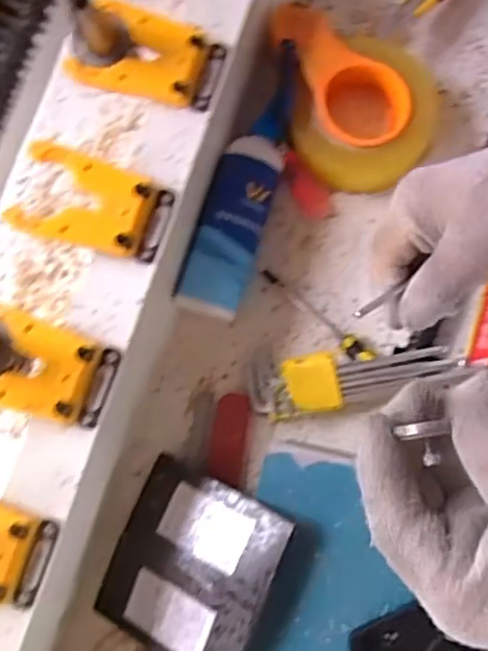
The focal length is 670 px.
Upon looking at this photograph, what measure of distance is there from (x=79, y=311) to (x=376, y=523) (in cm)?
30.5

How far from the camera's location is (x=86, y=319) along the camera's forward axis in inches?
20.12

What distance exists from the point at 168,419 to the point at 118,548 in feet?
0.358

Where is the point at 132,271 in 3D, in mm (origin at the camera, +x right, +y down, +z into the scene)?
(-80, -41, 512)

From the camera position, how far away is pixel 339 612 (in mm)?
531

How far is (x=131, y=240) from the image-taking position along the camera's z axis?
0.503 metres

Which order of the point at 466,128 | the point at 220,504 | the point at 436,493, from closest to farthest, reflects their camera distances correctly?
the point at 436,493 < the point at 220,504 < the point at 466,128

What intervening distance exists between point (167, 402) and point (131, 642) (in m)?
0.192

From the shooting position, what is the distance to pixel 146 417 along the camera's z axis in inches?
23.47

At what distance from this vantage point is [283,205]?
0.605 m

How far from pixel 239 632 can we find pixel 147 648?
0.268 feet

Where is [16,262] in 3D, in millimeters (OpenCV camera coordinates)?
(-203, -59, 636)

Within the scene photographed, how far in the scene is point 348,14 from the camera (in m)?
0.621

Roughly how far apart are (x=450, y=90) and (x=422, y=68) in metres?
0.039

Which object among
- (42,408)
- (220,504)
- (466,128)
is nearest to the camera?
(42,408)

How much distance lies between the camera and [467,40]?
612 millimetres

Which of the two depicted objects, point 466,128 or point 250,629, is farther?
point 466,128

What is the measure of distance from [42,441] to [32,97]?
0.565 m

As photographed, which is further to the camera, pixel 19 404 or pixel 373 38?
pixel 373 38

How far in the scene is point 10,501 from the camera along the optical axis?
0.502 m

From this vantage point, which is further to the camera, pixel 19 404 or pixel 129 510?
pixel 129 510

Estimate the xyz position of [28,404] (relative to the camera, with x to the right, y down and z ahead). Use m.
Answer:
(-0.146, 0.053, 0.491)

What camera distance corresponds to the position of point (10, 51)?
85.4 centimetres
